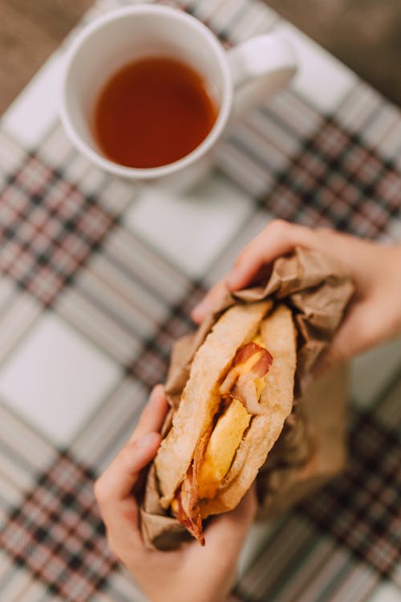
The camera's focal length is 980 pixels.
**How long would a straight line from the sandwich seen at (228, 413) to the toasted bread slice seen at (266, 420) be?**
About 1.8 centimetres.

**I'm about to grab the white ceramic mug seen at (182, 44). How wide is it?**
About 9.1 centimetres.

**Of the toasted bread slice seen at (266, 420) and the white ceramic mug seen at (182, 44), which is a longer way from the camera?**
The white ceramic mug.

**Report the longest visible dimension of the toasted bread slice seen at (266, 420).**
About 9.3 centimetres.

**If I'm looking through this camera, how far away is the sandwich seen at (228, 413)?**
About 43.9 centimetres.

